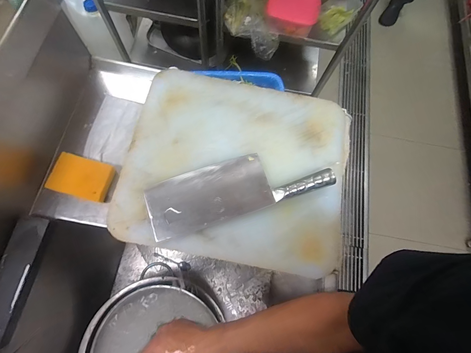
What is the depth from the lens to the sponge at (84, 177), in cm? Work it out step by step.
Edges: (51, 169), (110, 185)
Actual size across the line of sight ≈ 11.0 cm
Apparent size = √((110 - 51)² + (185 - 169)²) = 61 px
Focal length ≈ 250 px
Depth = focal length · actual size / apparent size = 250 · 11.0 / 61 = 45.1 cm
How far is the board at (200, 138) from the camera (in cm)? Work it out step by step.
Edges: (110, 200), (340, 244)
Actual size across the line of sight ≈ 43.0 cm
Apparent size = √((340 - 110)² + (244 - 200)²) = 234 px
Depth = focal length · actual size / apparent size = 250 · 43.0 / 234 = 45.9 cm
